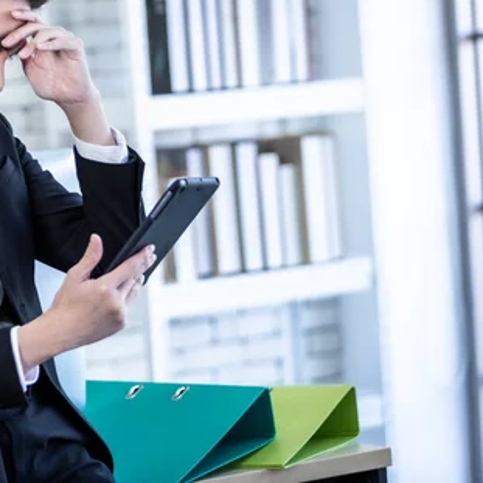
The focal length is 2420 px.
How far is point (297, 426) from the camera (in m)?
4.309
